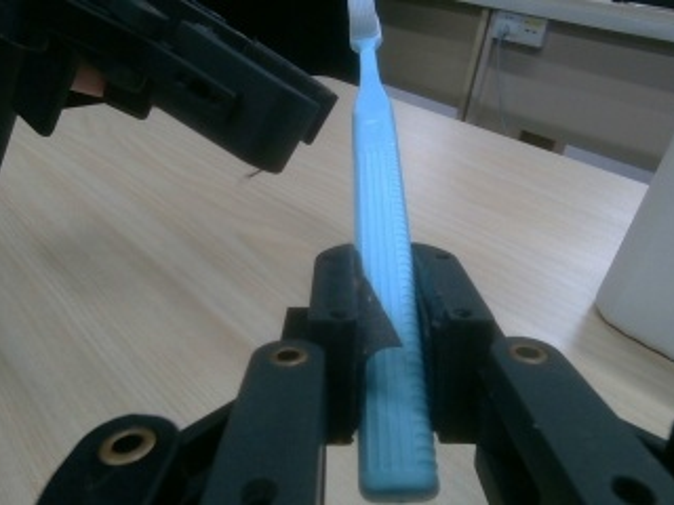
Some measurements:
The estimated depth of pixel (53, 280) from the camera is 9.1 inches.
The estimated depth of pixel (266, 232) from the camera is 11.4 inches.
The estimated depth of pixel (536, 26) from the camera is 55.5 inches.
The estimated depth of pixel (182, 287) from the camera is 9.4 inches.
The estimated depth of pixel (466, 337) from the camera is 2.8 inches.
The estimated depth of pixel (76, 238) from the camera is 10.4 inches.
